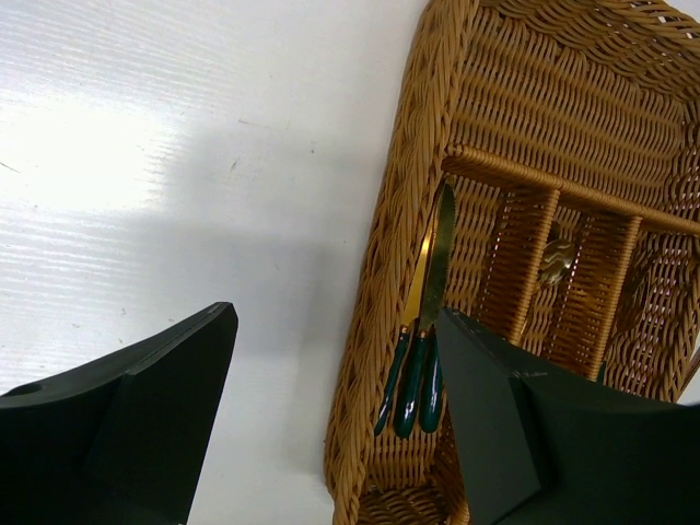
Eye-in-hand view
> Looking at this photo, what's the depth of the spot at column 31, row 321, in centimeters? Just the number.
23.8
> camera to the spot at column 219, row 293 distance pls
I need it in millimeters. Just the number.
271
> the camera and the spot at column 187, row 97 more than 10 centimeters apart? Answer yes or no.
yes
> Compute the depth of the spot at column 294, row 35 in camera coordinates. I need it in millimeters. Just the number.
257
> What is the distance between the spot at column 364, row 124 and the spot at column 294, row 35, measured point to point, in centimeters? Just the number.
6.8
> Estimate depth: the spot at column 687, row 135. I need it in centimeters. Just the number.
37.2
